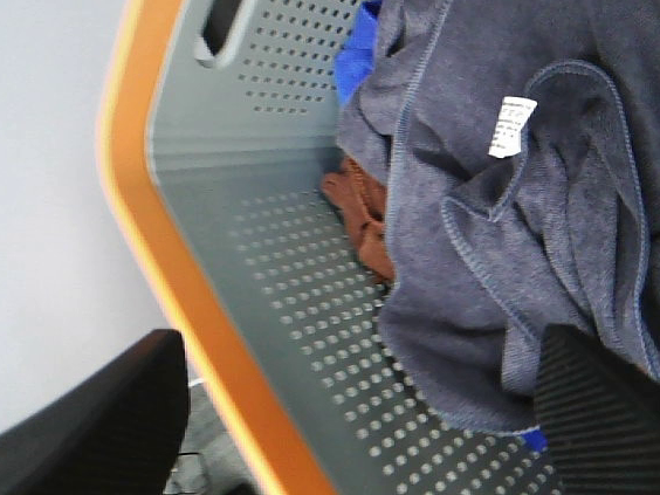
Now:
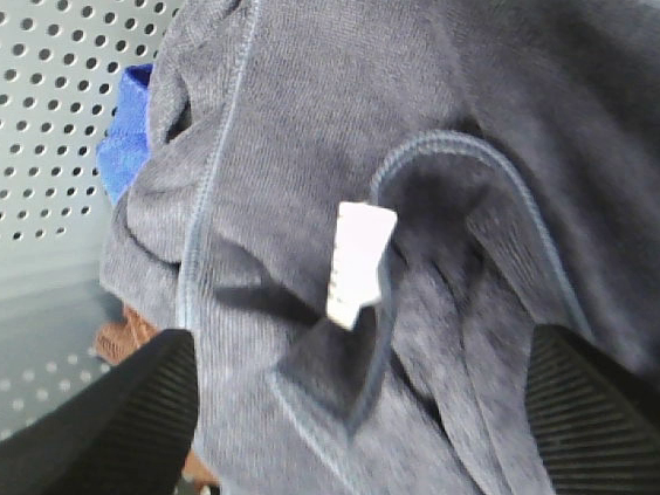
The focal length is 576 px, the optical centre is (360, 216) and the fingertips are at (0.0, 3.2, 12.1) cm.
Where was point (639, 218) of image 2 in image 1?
out of view
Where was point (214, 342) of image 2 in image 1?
[410, 180]
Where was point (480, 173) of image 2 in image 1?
[595, 88]
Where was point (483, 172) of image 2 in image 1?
[597, 88]
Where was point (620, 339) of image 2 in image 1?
out of view
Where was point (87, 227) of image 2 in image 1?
[319, 111]
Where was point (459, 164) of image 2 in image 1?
[582, 81]
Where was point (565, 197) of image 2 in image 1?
[648, 107]
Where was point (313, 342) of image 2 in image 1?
[470, 184]
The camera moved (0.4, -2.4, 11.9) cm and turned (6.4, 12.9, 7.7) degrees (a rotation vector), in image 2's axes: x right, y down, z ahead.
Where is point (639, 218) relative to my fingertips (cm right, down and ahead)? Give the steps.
Match in image 1: out of view, so can't triangulate
Estimated depth ≈ 14.9 cm
Right of the camera = (x - centre x) * depth / focal length = (639 - 360) * 14.9 / 576 = 7.2 cm
Down from the camera = (y - centre y) * depth / focal length = (218 - 216) * 14.9 / 576 = 0.1 cm
From the fingertips = (right, down, depth) - fingertips = (7.2, 0.1, 14.9) - (0.0, 3.2, 12.1) = (7.2, -3.1, 2.8) cm
Would closing now pinch that exact spot? no
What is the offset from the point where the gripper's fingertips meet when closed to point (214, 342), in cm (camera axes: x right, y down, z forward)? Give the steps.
Match in image 1: (410, 180)
Lens distortion: small
Without the rotation = (410, 180) rotated by (-6.4, -12.9, -7.7) degrees = (279, 247)
Disparity in y = 247 - 342 = -95 px
Pixels from centre = 247 - 216 = 31 px
Depth = (focal length * move down - pixels from centre * move ahead) / disparity = (576 * (-2.4) - 31 * 11.9) / (-95) = (-1382.4 - 368.9) / (-95) = -1751.3 / (-95) = 18.4 cm
Right of the camera = (x - centre x) * depth / focal length = (214 - 360) * 18.4 / 576 = -4.7 cm
Down from the camera = (y - centre y) * depth / focal length = (342 - 216) * 18.4 / 576 = 4.0 cm
From the fingertips = (right, down, depth) - fingertips = (-4.7, 4.0, 18.4) - (0.0, 3.2, 12.1) = (-4.7, 0.8, 6.3) cm
Would closing now pinch that exact spot? no
